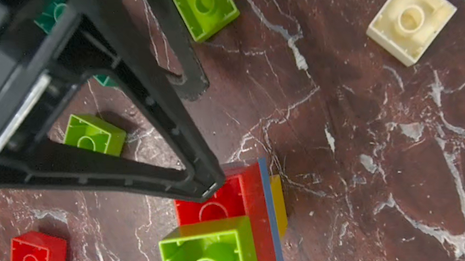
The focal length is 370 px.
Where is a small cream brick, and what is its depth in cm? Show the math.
Position in the image: (414, 13)
Endpoints: (386, 1), (434, 39)
Apparent span = √((434 − 386)² + (39 − 1)²) = 61 px
Actual span ≈ 3.1 cm
Depth = focal length × actual span / apparent span = 370 × 3.1 / 61 = 18.8 cm
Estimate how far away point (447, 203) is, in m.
0.230
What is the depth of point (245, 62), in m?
0.241
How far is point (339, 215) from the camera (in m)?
0.244
